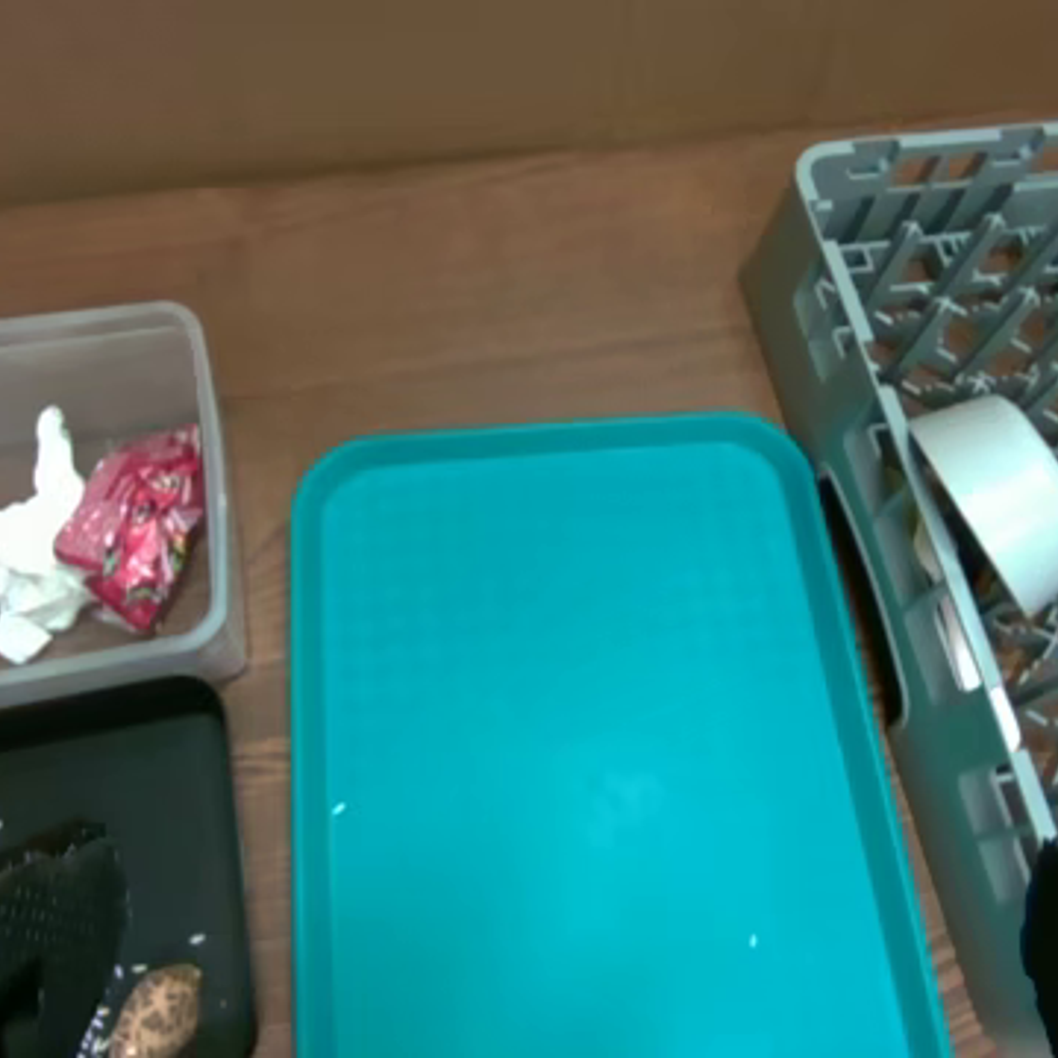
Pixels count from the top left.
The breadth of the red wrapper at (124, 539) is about 5.5 cm.
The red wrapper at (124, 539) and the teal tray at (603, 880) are 29.3 cm apart.
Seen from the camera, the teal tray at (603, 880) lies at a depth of 48.1 cm.
